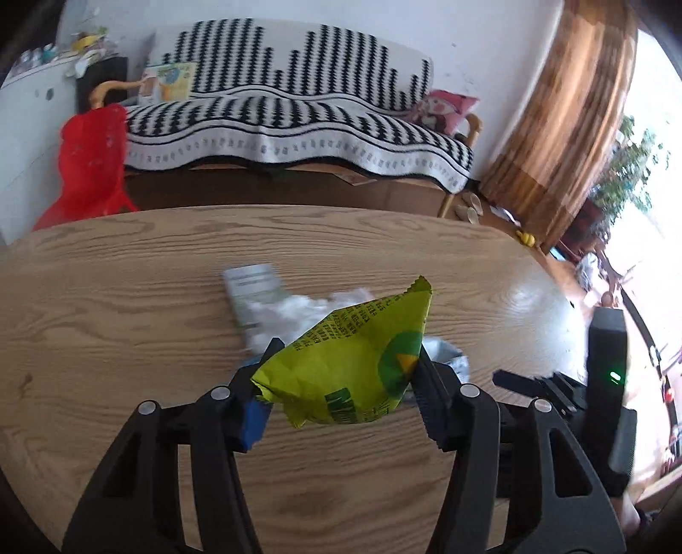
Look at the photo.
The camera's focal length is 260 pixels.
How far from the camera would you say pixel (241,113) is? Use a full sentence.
Along the camera's viewing axis, pixel (241,113) is 70.7 centimeters out.
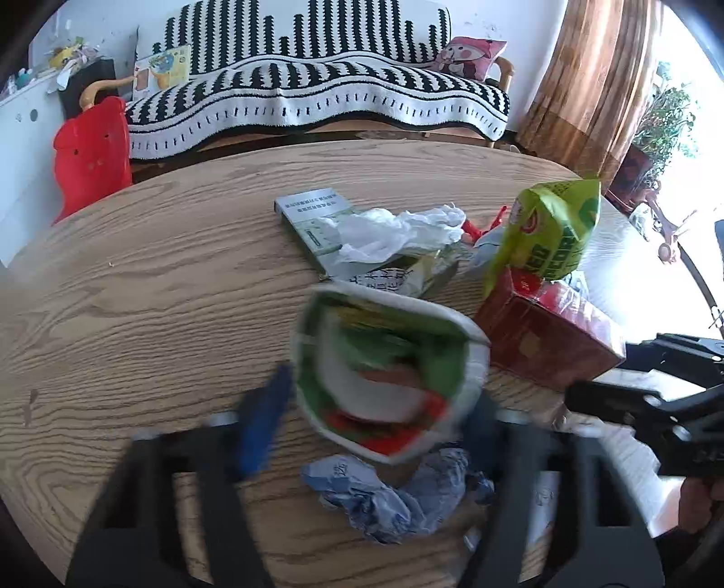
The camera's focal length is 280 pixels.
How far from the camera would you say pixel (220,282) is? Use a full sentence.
Along the camera's viewing axis, pixel (220,282) is 17.7 centimeters out.
